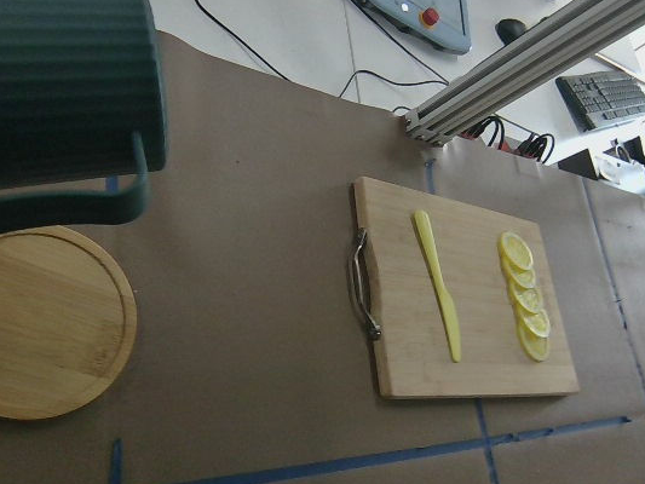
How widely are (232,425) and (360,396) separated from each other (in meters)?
0.138

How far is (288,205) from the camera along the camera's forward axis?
56.5 centimetres

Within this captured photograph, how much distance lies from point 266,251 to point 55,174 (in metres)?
0.321

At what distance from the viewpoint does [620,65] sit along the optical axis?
5.214 feet

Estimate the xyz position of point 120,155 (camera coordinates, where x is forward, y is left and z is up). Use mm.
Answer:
(217, 79, 34)

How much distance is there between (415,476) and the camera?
548 mm

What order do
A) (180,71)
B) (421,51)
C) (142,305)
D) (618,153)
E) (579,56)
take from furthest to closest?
1. (618,153)
2. (421,51)
3. (579,56)
4. (180,71)
5. (142,305)

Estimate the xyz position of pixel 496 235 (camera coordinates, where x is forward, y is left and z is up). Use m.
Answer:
(0.741, -0.227, 0.009)

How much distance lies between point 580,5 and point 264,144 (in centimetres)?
33.3

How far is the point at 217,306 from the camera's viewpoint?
1.574ft

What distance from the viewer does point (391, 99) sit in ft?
2.963

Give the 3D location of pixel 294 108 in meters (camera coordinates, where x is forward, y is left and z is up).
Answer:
(0.614, 0.030, 0.146)

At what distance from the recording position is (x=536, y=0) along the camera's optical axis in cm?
139.6

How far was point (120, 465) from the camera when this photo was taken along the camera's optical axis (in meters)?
0.393

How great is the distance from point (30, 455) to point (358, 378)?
29.1cm

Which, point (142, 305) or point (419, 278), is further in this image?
point (419, 278)

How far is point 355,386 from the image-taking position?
1.769 ft

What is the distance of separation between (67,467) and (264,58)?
563 mm

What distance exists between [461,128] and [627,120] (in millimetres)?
940

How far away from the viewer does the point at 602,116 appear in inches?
52.73

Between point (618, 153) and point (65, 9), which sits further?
point (618, 153)

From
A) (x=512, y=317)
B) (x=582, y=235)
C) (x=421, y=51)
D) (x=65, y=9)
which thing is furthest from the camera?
(x=421, y=51)

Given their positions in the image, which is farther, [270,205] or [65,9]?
[270,205]
